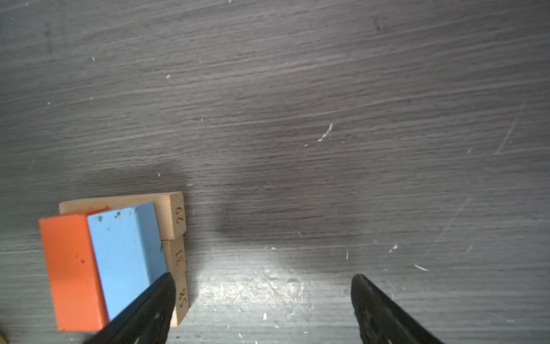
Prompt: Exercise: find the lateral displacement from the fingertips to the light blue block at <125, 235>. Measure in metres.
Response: Best guess: 0.072 metres left.

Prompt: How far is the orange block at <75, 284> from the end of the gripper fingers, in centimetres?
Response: It's 10.5 centimetres.

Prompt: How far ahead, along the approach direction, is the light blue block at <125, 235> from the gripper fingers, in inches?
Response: 0.6 inches forward.

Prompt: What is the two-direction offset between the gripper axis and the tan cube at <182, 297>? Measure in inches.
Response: The gripper should go 2.0 inches left and 1.4 inches down.

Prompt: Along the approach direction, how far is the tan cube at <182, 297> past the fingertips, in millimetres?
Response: Around 15 millimetres to go.

